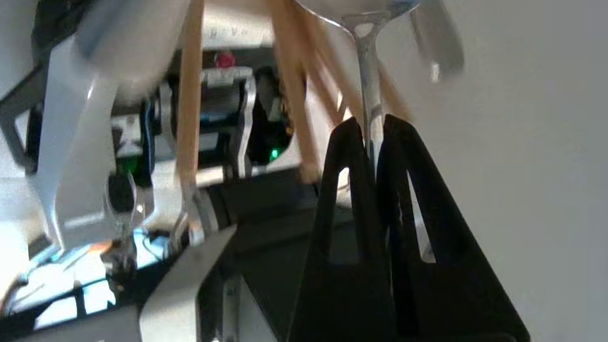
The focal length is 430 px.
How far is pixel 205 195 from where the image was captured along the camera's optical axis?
51.1 cm

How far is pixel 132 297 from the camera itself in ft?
1.285

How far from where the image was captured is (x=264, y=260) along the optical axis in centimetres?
43.3

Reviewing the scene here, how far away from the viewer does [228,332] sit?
18.76 inches

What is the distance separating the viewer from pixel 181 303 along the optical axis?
0.402 meters

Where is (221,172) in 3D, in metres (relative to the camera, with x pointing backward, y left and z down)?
(-0.804, 0.151, 0.002)

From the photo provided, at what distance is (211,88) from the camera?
0.683 m

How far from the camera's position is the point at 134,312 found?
0.389 m

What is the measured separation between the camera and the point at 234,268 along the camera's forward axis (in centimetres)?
42.6

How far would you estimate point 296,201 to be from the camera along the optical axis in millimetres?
523

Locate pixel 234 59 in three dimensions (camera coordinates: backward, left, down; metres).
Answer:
(-0.622, 0.101, -0.162)

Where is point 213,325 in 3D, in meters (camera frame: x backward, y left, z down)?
(-0.462, 0.094, 0.162)

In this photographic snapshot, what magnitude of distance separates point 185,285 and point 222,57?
1.083ft
